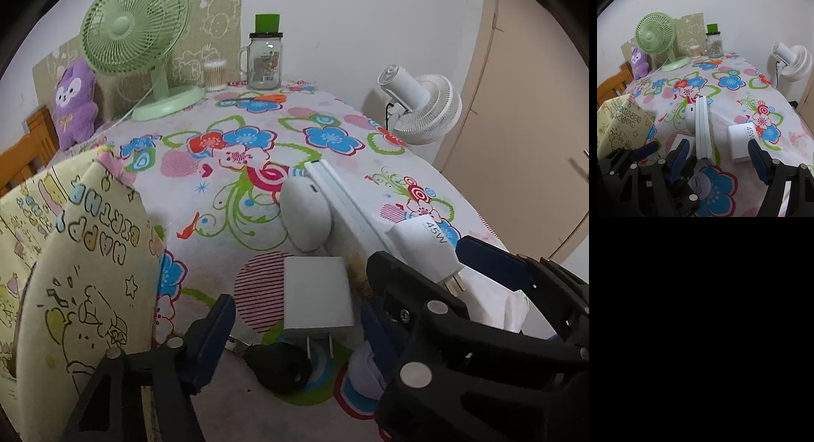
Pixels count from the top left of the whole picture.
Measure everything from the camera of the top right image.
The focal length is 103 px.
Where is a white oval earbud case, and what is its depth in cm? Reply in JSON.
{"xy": [691, 118], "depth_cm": 16.4}
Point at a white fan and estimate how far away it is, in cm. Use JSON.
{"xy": [793, 63], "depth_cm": 45.4}
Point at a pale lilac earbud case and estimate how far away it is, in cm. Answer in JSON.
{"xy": [699, 185], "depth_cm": 11.8}
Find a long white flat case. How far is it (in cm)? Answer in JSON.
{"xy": [702, 130], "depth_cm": 14.4}
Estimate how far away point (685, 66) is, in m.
0.440
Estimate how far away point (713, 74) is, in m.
0.341
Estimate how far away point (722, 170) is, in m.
0.140
